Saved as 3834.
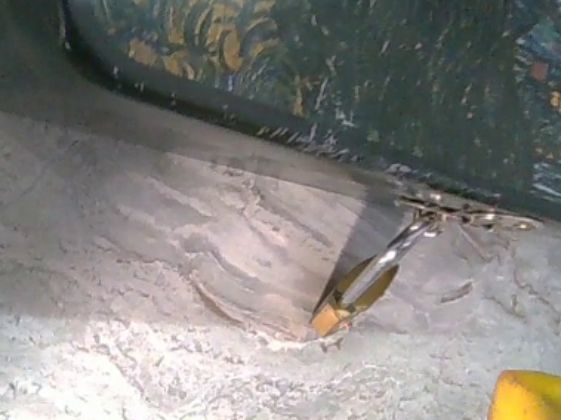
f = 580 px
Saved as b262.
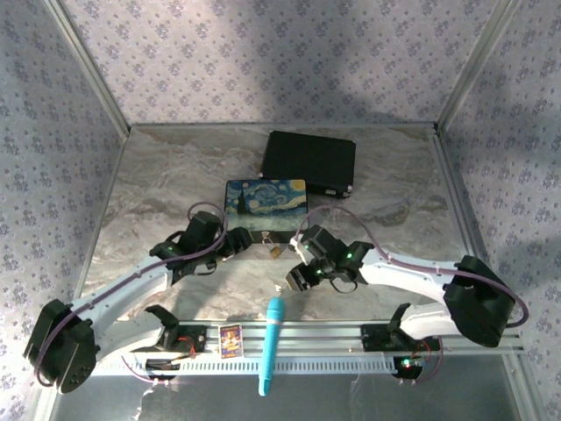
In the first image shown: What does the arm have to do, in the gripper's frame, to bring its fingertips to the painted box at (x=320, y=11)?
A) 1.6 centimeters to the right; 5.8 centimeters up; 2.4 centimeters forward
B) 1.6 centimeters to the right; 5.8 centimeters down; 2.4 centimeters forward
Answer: A
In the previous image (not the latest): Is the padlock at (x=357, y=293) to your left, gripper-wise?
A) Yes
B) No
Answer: B
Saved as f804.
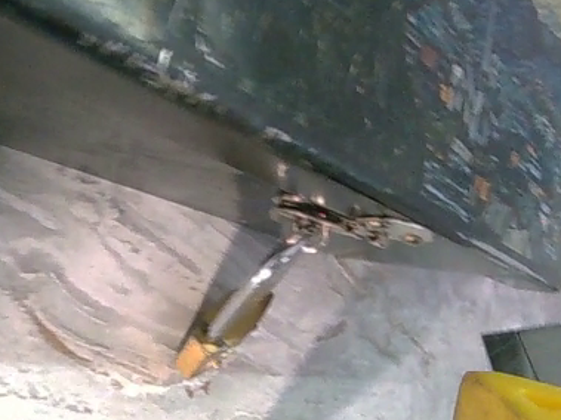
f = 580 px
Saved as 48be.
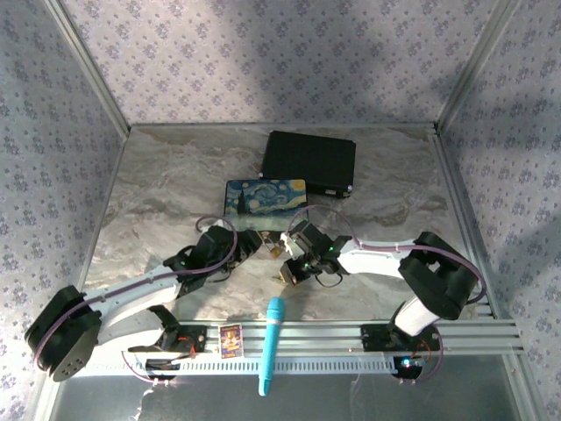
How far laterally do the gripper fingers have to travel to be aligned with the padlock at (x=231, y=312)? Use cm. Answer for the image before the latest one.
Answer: 0.4 centimeters to the right
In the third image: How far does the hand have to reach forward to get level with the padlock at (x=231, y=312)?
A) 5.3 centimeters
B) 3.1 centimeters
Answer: A
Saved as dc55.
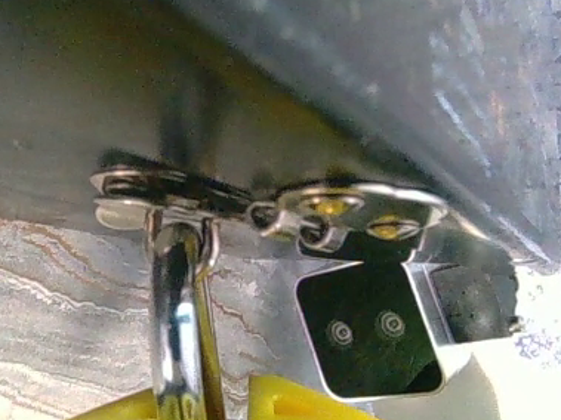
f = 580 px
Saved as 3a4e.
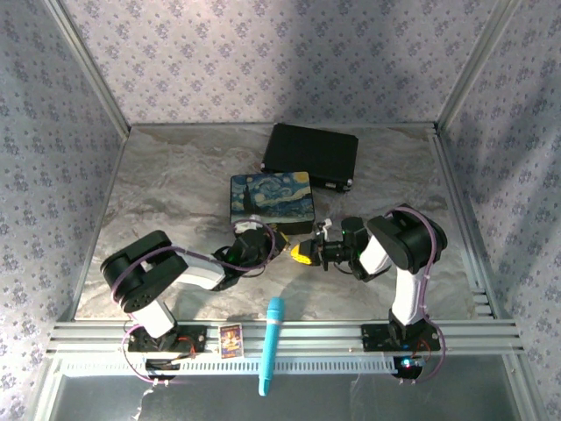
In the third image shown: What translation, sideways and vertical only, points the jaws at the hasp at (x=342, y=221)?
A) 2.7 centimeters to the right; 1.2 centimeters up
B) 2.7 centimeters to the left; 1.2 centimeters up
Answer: A
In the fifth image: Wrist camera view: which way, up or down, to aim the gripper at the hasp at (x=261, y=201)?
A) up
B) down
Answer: A
